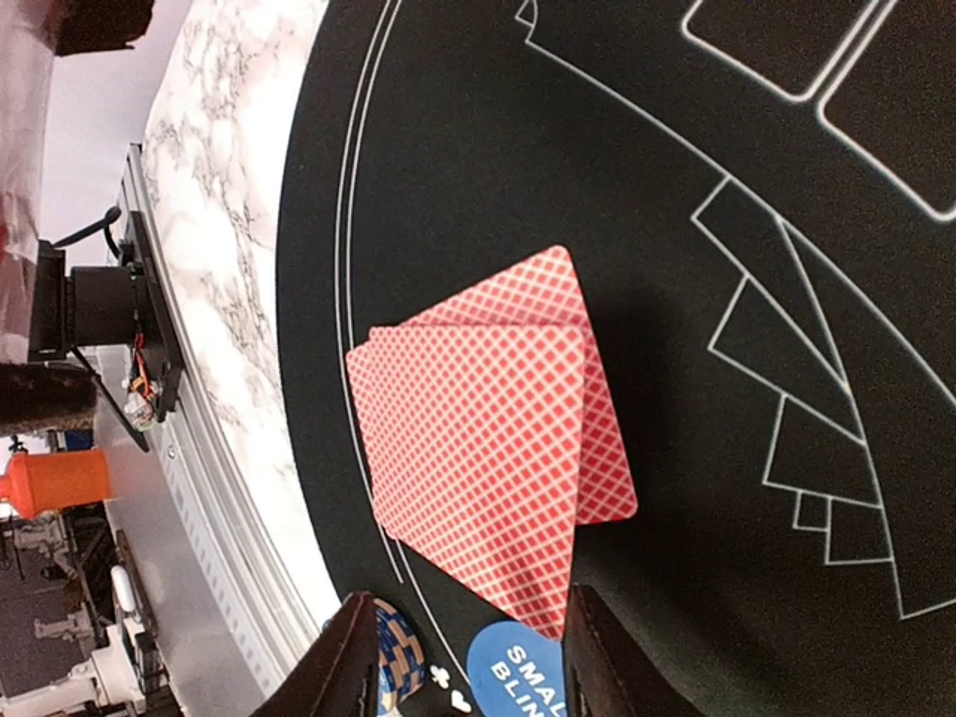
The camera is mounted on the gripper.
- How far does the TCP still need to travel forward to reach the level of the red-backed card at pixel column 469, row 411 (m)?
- about 0.038 metres
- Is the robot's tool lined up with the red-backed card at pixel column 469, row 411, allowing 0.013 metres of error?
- no
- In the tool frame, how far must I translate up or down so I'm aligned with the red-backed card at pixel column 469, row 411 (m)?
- 0.024 metres up
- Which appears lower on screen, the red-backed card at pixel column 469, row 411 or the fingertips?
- the fingertips
